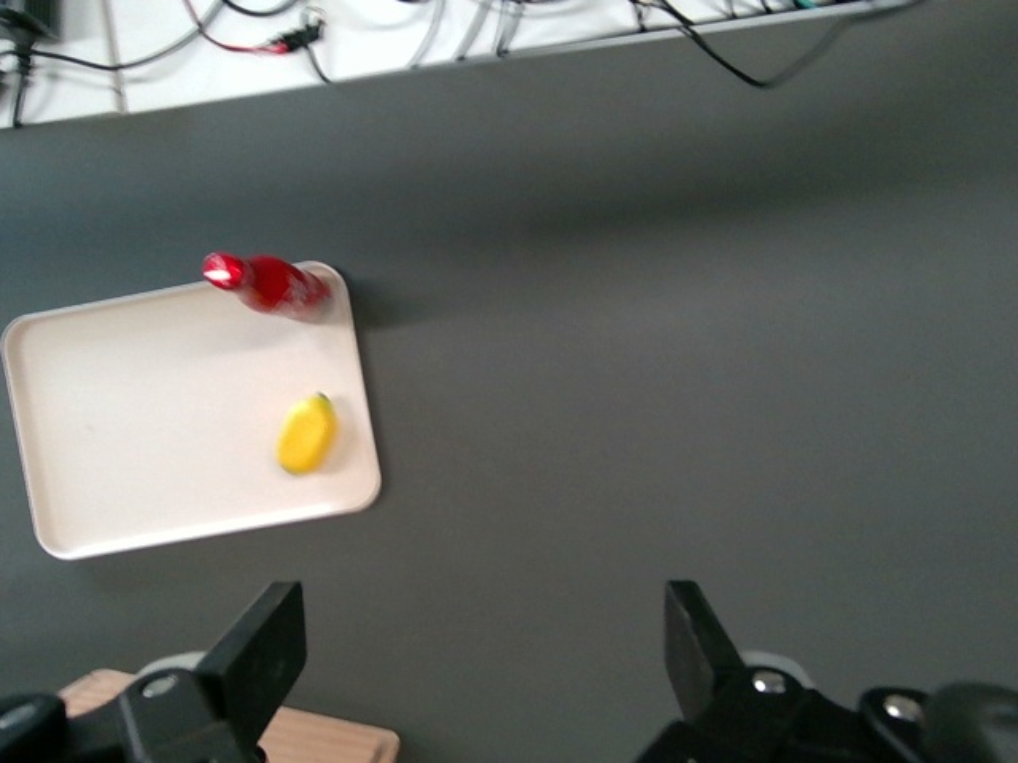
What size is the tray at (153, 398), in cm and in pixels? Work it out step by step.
Actual span ≈ 38.1 cm
Edge pixels: (19, 443), (362, 381)
Span in the image = √((362 − 19)² + (443 − 381)²) = 349 px
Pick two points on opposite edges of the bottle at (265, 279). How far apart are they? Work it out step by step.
Actual span ≈ 4.7 cm
Edge pixels: (253, 307), (276, 258)
Span in the image = √((276 − 253)² + (307 − 258)²) = 54 px
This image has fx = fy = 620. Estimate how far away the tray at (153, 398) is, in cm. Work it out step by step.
Distance = focal length × actual span / span in the image = 620 × 38.1 / 349 = 67.7 cm
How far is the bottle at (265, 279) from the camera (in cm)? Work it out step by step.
Distance = focal length × actual span / span in the image = 620 × 4.7 / 54 = 54.0 cm
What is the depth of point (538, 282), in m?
0.66
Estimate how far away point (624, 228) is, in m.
0.66
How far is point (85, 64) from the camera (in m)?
0.66
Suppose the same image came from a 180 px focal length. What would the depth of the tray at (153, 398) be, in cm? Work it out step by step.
Distance = focal length × actual span / span in the image = 180 × 38.1 / 349 = 19.7 cm
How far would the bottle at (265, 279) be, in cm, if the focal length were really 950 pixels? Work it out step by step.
Distance = focal length × actual span / span in the image = 950 × 4.7 / 54 = 82.7 cm
